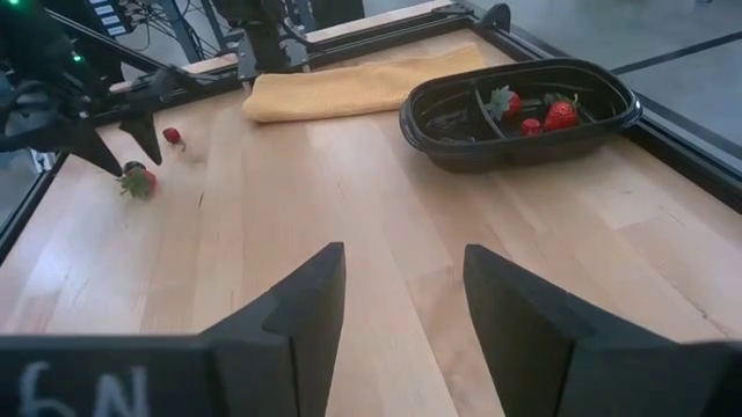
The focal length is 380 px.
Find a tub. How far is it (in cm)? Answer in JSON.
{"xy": [522, 116], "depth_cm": 44.9}
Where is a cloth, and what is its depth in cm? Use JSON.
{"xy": [348, 87], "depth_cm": 56.3}
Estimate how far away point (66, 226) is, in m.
0.454
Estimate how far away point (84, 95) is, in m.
0.348
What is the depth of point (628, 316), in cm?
26.3
